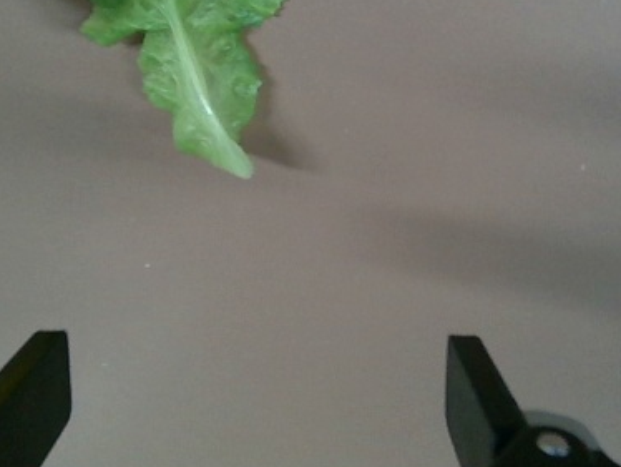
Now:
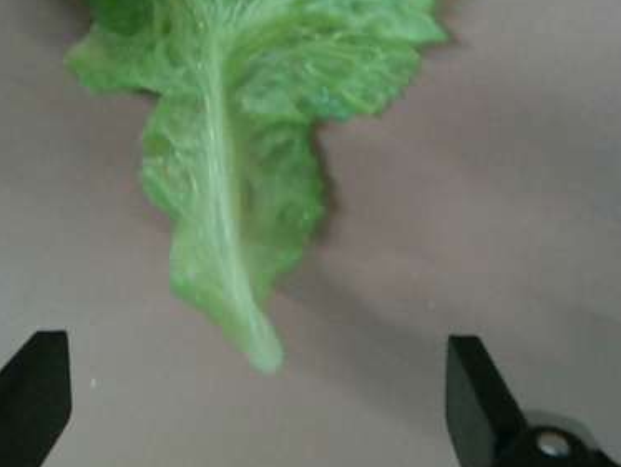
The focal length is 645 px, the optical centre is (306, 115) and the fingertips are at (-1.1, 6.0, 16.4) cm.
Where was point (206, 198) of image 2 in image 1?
[185, 83]
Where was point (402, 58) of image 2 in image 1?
out of view
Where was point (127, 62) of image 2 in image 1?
[119, 18]
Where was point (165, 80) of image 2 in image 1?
[144, 19]
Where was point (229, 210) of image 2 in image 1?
[200, 85]
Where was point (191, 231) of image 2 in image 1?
[182, 109]
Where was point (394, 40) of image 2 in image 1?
out of view
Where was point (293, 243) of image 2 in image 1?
[246, 107]
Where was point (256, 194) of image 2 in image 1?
[214, 77]
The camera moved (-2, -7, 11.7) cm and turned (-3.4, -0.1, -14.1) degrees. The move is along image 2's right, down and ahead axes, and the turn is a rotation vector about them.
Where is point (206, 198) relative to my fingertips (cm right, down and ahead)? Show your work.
Match in image 1: (185, 83)
Lens distortion: small
Without the rotation = (185, 83) rotated by (3.4, 0.1, 14.1) degrees = (202, 16)
Disparity in y = 16 - 198 = -182 px
Pixels from centre = 16 - 115 = -99 px
Depth = (focal length * move down - pixels from centre * move ahead) / disparity = (645 * (-7) - (-99) * 11.7) / (-182) = (-4515 - (-1158.3)) / (-182) = -3356.7 / (-182) = 18.4 cm
Right of the camera = (x - centre x) * depth / focal length = (206 - 306) * 18.4 / 645 = -2.9 cm
Down from the camera = (y - centre y) * depth / focal length = (198 - 115) * 18.4 / 645 = 2.4 cm
Offset = (right, down, depth) - fingertips = (-2.9, 2.4, 18.4) - (-1.1, 6.0, 16.4) = (-1.8, -3.6, 2.0) cm
Would closing now pinch that exact spot? no
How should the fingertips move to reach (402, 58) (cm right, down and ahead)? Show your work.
Match in image 1: out of view, so can't triangulate
Estimated depth: about 18.8 cm
Right of the camera = (x - centre x) * depth / focal length = (402 - 306) * 18.8 / 645 = 2.8 cm
Down from the camera = (y - centre y) * depth / focal length = (58 - 115) * 18.8 / 645 = -1.7 cm
Offset = (right, down, depth) - fingertips = (2.8, -1.7, 18.8) - (-1.1, 6.0, 16.4) = (3.9, -7.7, 2.4) cm
Would closing now pinch that exact spot? no
